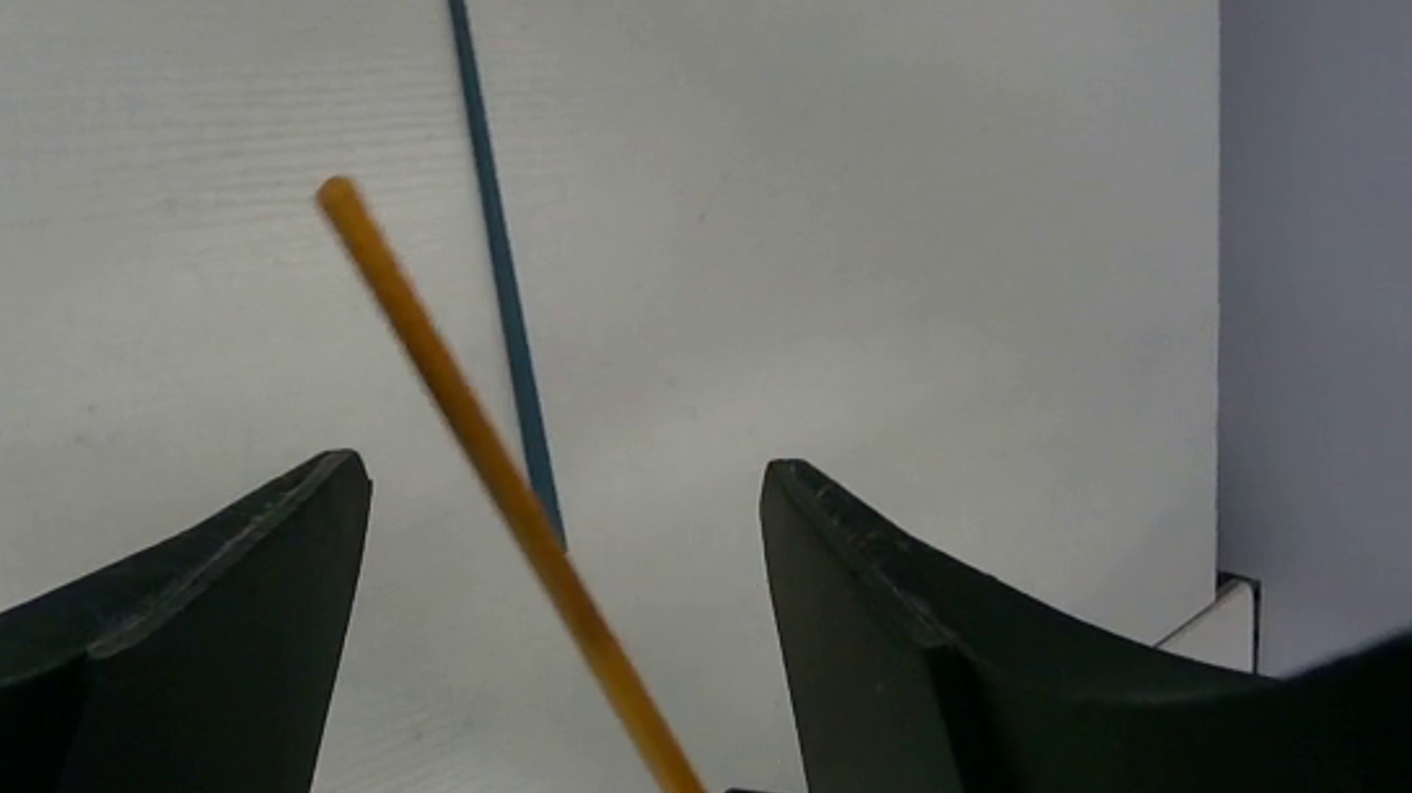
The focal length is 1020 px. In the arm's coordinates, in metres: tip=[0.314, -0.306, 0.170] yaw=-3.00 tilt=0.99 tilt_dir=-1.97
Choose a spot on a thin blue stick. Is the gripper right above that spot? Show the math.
Thin blue stick: at (537, 449)
Where the gripper would land: (242, 390)
Error right in the picture ≈ 0.091 m
Error up in the picture ≈ -0.024 m
Picture right, in the arm's axes = (cos(yaw), sin(yaw)) = (cos(-3.00), sin(-3.00)) = (-0.990, -0.141)
Picture up, in the arm's axes = (-sin(yaw), cos(yaw)) = (0.141, -0.990)
Move = error right · picture right + error up · picture up = 0.091 · (-0.990, -0.141) + (-0.024) · (0.141, -0.990) = (-0.093, 0.011) m
New position = tip + move = (0.314, -0.306) + (-0.093, 0.011) = (0.221, -0.295) m
Length of the move = √((-0.093)² + 0.011²) = 0.094 m
Lined up (within 0.02 m)? 0.094 ≥ 0.02, so no
